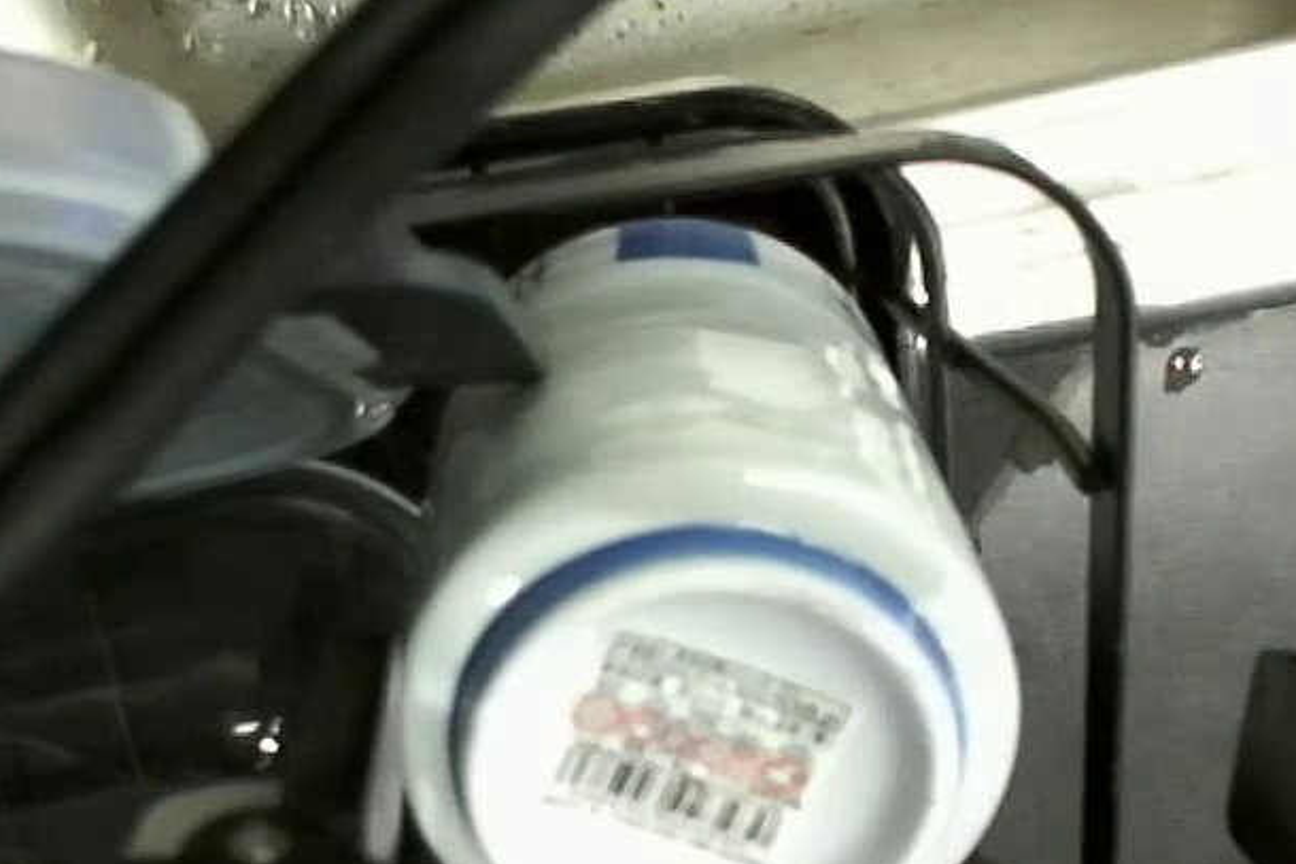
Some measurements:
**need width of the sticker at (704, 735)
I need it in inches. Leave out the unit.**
1.1

